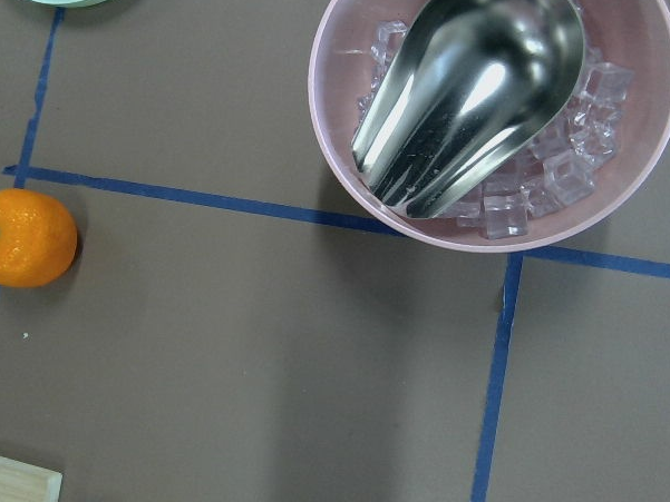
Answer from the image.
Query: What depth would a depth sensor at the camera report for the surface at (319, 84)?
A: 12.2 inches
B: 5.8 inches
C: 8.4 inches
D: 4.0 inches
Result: A
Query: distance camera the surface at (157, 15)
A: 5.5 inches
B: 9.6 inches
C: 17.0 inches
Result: C
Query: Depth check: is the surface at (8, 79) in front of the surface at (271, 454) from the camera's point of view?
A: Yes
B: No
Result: B
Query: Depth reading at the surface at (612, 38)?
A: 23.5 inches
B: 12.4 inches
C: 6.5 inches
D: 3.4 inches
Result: B
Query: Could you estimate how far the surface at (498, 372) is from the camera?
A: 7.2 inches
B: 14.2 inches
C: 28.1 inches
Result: B
